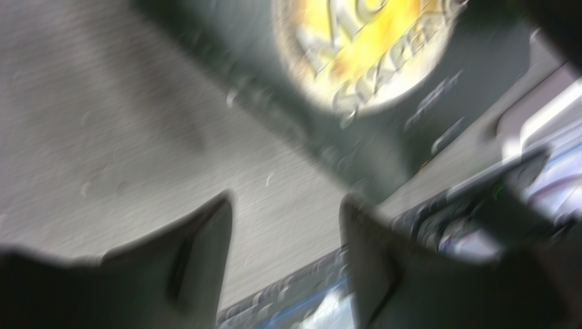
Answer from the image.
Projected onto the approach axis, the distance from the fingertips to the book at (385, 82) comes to 5.1 centimetres.
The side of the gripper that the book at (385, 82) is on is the right.
